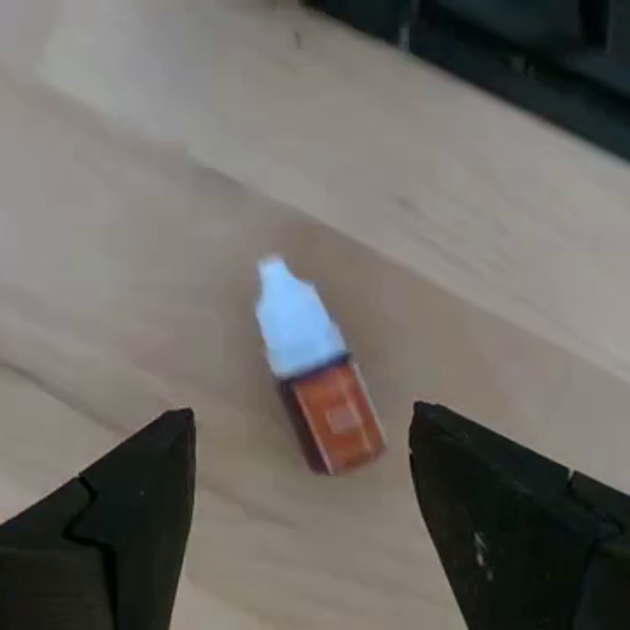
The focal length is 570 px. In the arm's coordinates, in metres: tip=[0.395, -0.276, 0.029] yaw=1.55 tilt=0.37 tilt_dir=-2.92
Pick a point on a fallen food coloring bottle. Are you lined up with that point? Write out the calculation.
Fallen food coloring bottle: at (310, 371)
Going straight down, the gripper lands at: (298, 409)
Error right in the image: about 0.003 m
Error up in the image: about 0.008 m
Image right, in the arm's axes = (cos(yaw), sin(yaw)) = (cos(1.55), sin(1.55)) = (0.021, 1.000)
Image up, in the arm's axes = (-sin(yaw), cos(yaw)) = (-1.000, 0.021)
Move = error right * image right + error up * image up = 0.003 * (0.021, 1.000) + 0.008 * (-1.000, 0.021) = (-0.008, 0.003) m
New position = tip + move = (0.395, -0.276) + (-0.008, 0.003) = (0.387, -0.273) m
Length of the move = sqrt((-0.008)^2 + 0.003^2) = 0.009 m
Lined up (within 0.02 m)? 0.009 < 0.02, so yes
